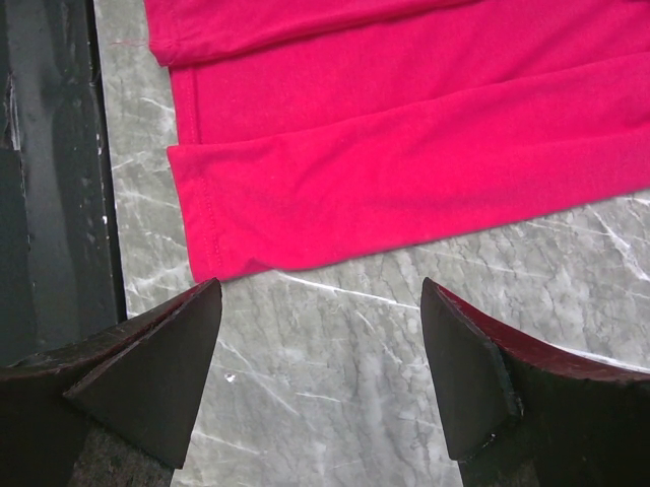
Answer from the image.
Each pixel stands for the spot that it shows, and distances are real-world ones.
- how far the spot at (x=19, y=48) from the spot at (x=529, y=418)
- Approximately 15.9 in.
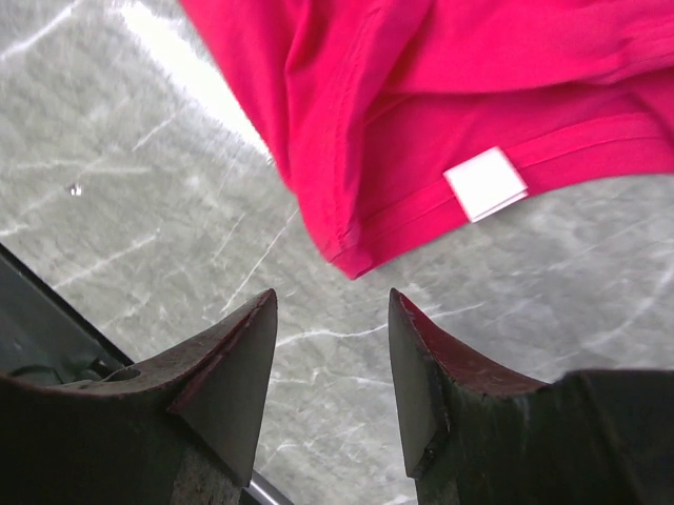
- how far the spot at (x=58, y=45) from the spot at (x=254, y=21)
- Approximately 5.1 in.
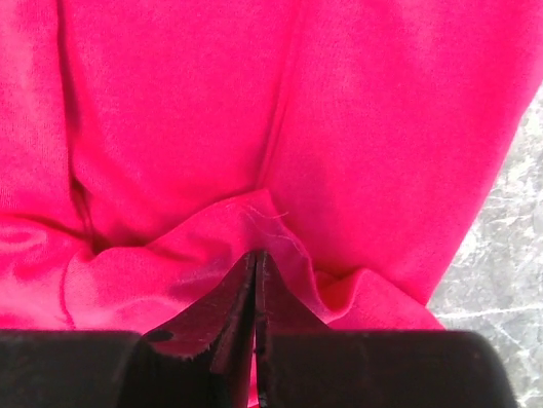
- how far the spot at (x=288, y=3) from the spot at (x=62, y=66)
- Approximately 2.7 in.
